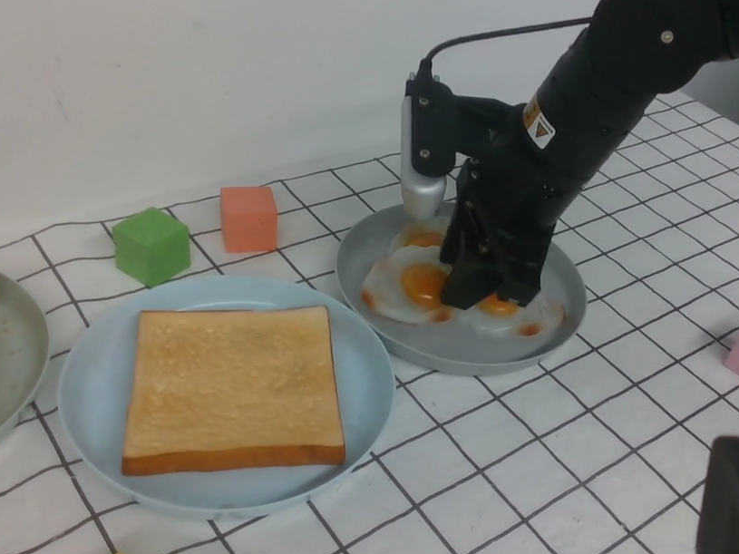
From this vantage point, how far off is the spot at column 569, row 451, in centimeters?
51.7 cm or so.
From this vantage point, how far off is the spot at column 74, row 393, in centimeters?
49.8 cm or so.
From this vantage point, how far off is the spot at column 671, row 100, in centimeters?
102.9 cm or so.
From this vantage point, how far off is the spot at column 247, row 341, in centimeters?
52.6 cm or so.
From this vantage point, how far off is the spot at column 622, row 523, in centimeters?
47.5 cm or so.
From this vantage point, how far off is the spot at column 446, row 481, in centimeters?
48.7 cm or so.
